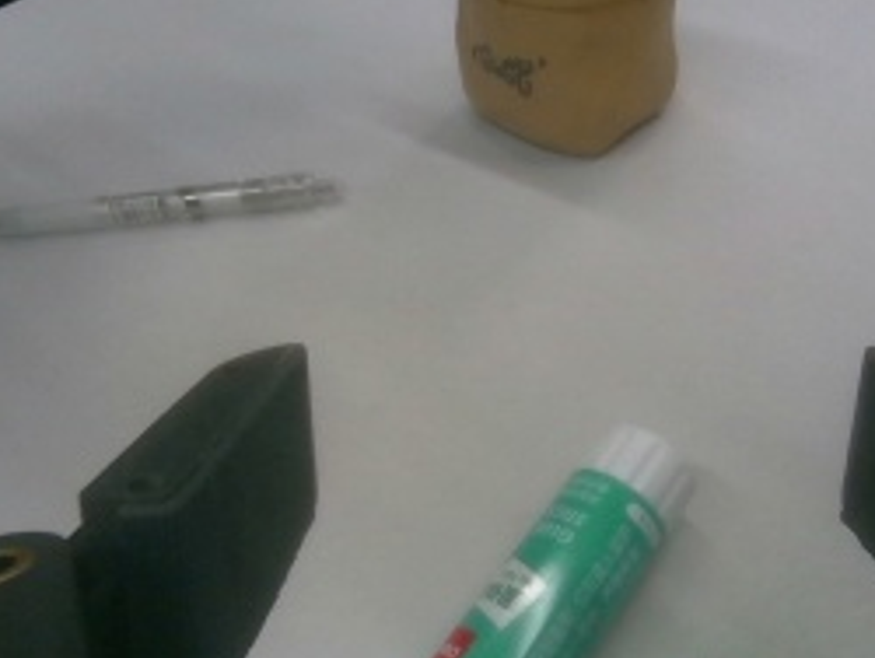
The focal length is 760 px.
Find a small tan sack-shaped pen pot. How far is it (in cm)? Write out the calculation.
Location: (565, 40)
Opposite edges: (456, 35), (673, 35)
Span in the image = 673 - 456 = 217 px
Physical span ≈ 7.9 cm
Distance from the camera = focal length · physical span / span in the image = 760 · 7.9 / 217 = 27.7 cm
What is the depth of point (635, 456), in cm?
16.6
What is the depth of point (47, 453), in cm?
21.9
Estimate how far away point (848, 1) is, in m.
0.345
